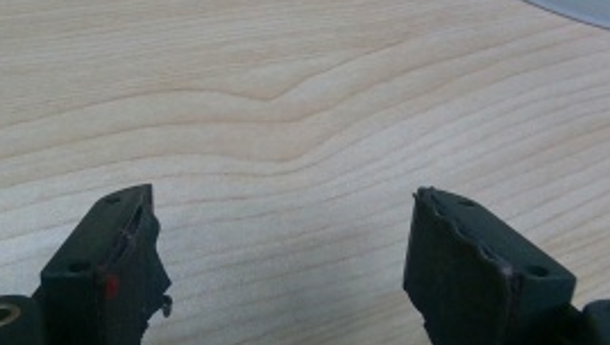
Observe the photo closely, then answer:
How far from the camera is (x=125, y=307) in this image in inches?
2.94

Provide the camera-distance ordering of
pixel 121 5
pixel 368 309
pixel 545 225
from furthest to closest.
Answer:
pixel 121 5 → pixel 545 225 → pixel 368 309

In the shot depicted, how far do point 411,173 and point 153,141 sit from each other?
0.078 m

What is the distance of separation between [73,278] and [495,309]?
0.206 feet

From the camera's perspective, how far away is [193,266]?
0.405 feet

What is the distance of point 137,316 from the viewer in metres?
0.080

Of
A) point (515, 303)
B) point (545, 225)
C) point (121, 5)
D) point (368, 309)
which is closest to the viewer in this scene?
point (515, 303)

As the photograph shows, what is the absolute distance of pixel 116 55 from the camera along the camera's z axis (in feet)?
0.531

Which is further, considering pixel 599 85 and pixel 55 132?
pixel 599 85

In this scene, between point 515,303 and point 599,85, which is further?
point 599,85

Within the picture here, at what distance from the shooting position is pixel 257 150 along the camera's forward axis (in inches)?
5.86

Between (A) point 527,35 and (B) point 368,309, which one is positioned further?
(A) point 527,35

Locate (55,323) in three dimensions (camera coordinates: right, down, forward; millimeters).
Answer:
(-36, 22, 66)

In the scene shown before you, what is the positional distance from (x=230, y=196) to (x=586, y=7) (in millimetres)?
163

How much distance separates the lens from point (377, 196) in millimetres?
147

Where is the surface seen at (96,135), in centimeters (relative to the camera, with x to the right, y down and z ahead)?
(-6.3, -1.1, 14.2)

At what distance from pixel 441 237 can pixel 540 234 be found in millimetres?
71

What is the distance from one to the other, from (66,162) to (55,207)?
1.5 cm

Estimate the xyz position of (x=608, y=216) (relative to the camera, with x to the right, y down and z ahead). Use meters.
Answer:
(0.089, 0.014, 0.158)

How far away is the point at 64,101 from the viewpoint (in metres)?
0.147

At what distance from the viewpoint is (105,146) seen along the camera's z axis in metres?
0.140

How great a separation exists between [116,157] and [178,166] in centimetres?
1.8

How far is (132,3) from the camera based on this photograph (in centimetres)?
17.8
